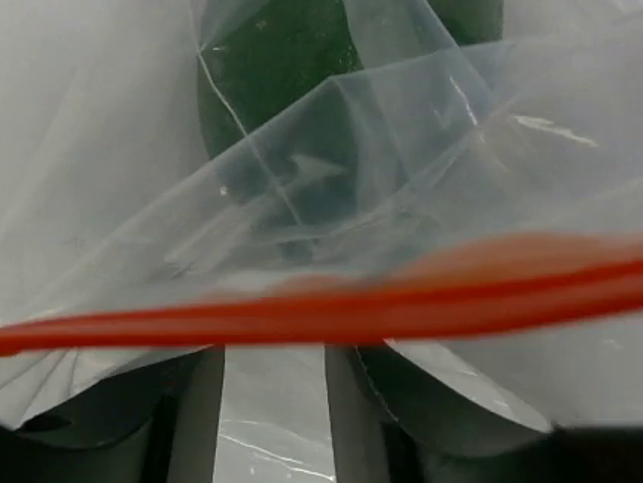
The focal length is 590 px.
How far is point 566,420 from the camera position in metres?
0.197

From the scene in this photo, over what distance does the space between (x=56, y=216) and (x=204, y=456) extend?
8.4cm

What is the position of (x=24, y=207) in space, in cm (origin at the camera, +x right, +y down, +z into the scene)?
(-8.7, -1.0, 16.5)

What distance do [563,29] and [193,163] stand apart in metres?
0.112

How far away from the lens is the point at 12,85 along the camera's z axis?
15.9cm

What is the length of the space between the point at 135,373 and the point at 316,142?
0.304 ft

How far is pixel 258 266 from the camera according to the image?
0.176 m

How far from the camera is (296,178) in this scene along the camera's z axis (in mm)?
170

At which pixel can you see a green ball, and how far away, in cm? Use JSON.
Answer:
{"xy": [337, 26], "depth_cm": 15.5}

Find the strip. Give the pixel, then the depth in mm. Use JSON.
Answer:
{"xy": [276, 316], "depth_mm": 174}

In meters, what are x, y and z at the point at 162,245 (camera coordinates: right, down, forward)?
(-0.047, 0.001, 0.170)

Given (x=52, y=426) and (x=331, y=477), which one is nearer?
(x=52, y=426)

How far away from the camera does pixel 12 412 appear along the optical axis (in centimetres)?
17.2

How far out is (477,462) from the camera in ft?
0.146

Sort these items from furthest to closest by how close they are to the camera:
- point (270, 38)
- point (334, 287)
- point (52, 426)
point (334, 287) > point (270, 38) > point (52, 426)

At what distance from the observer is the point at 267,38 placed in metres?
0.157

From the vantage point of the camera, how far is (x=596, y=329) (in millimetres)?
192

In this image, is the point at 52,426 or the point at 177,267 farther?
the point at 177,267

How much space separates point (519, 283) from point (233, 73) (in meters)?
0.107
